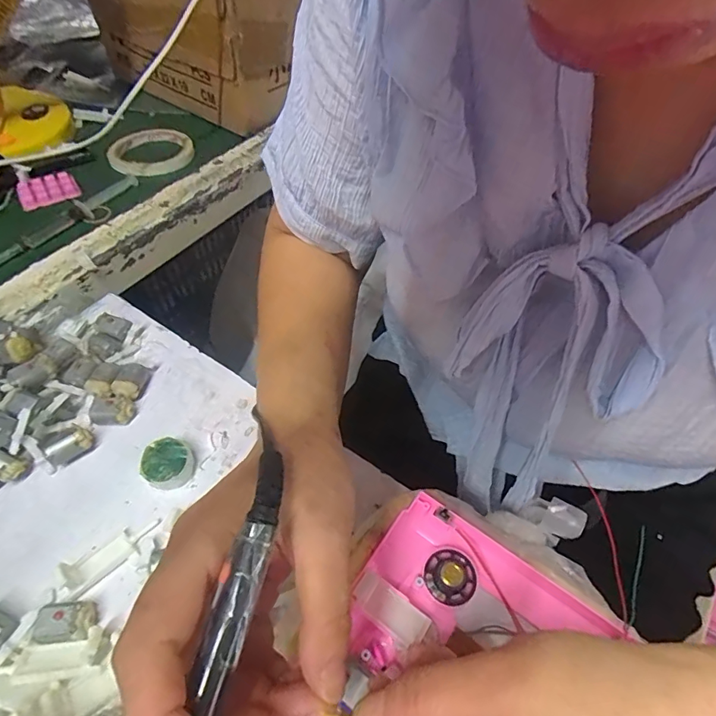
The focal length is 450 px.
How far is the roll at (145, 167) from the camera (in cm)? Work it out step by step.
Edges: (107, 159), (194, 146)
Actual span ≈ 10.9 cm
Span in the image = √((194 − 107)² + (159 − 146)²) = 88 px
Depth = focal length × actual span ÷ span in the image = 450 × 10.9 ÷ 88 = 55.7 cm
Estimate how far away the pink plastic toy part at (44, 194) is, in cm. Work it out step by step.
Edges: (17, 197), (76, 181)
Actual span ≈ 6.9 cm
Span in the image = √((76 − 17)² + (197 − 181)²) = 61 px
Depth = focal length × actual span ÷ span in the image = 450 × 6.9 ÷ 61 = 50.9 cm
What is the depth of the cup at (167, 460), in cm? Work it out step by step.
Edges: (139, 464), (195, 464)
Actual span ≈ 3.9 cm
Span in the image = 195 − 139 = 56 px
Depth = focal length × actual span ÷ span in the image = 450 × 3.9 ÷ 56 = 31.3 cm
